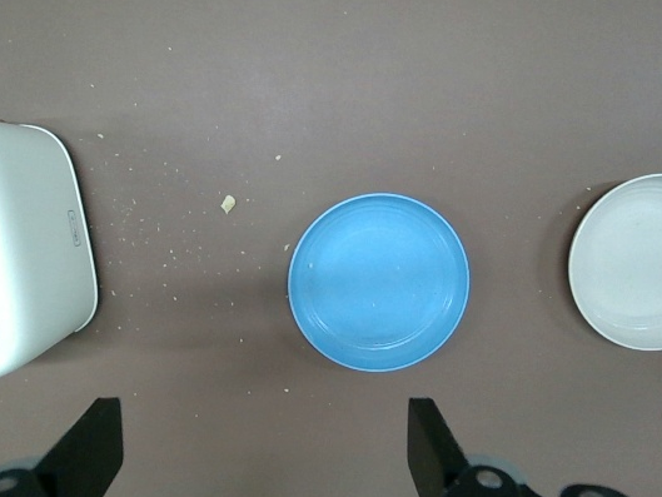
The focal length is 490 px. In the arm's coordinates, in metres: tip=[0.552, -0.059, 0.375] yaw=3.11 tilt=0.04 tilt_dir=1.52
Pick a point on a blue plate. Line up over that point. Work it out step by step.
Blue plate: at (377, 281)
Spot straight below the gripper: (288, 235)
Error right in the picture ≈ 0.099 m
Error up in the picture ≈ -0.053 m
Picture right, in the arm's axes = (cos(yaw), sin(yaw)) = (cos(3.11), sin(3.11)) = (-1.000, 0.032)
Picture up, in the arm's axes = (-sin(yaw), cos(yaw)) = (-0.032, -1.000)
Move = error right × picture right + error up × picture up = 0.099 × (-1.000, 0.032) + (-0.053) × (-0.032, -1.000) = (-0.097, 0.056) m
Target = tip + move = (0.552, -0.059) + (-0.097, 0.056) = (0.455, -0.003) m
Distance to move = √((-0.097)² + 0.056²) = 0.112 m
Lined up before the move (within 0.02 m)? 0.112 ≥ 0.02, so no
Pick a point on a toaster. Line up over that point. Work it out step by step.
Toaster: at (5, 175)
Spot straight below the gripper: (288, 235)
Error right in the picture ≈ -0.230 m
Error up in the picture ≈ 0.077 m
Picture right, in the arm's axes = (cos(yaw), sin(yaw)) = (cos(3.11), sin(3.11)) = (-1.000, 0.032)
Picture up, in the arm's axes = (-sin(yaw), cos(yaw)) = (-0.032, -1.000)
Move = error right × picture right + error up × picture up = -0.230 × (-1.000, 0.032) + 0.077 × (-0.032, -1.000) = (0.228, -0.084) m
Target = tip + move = (0.552, -0.059) + (0.228, -0.084) = (0.780, -0.143) m
Distance to move = √(0.228² + (-0.084)²) = 0.243 m
Lined up before the move (within 0.02 m)? 0.243 ≥ 0.02, so no
